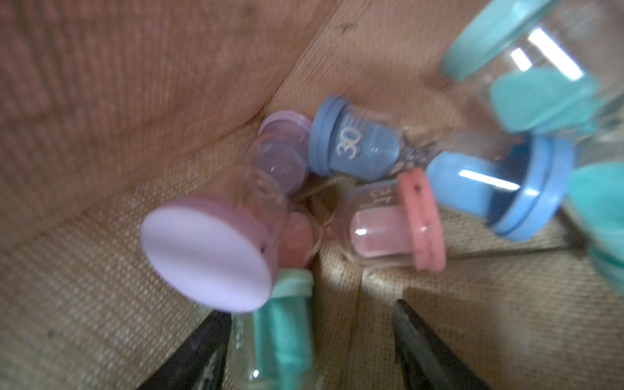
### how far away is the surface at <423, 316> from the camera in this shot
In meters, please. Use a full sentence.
Relative to the camera, the surface at <423, 316> sits at a depth of 0.105 m.

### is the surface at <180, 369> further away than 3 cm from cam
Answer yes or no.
yes

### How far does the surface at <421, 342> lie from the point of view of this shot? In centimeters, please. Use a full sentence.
In camera coordinates, the surface at <421, 342> has a depth of 7.3 cm.

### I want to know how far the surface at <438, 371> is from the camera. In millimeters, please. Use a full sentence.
The distance between the lens and the surface at <438, 371> is 65 mm.

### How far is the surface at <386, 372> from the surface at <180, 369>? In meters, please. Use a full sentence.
Measured point to point, the surface at <386, 372> and the surface at <180, 369> are 0.087 m apart.

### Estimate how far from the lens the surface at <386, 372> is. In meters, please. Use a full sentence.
Relative to the camera, the surface at <386, 372> sits at a depth of 0.100 m.

